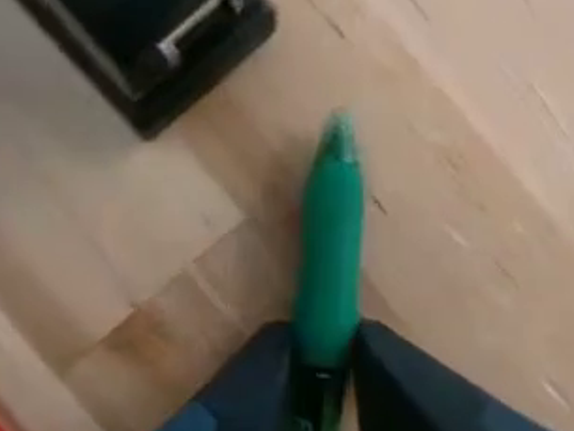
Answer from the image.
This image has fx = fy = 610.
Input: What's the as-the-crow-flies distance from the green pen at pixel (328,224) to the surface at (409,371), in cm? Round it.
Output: 3 cm.
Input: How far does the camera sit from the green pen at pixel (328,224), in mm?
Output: 100 mm.
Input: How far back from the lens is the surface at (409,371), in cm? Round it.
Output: 8 cm.
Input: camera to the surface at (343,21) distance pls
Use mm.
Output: 111 mm.
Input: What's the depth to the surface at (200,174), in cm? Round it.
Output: 11 cm.
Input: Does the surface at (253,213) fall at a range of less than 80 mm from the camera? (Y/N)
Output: N.
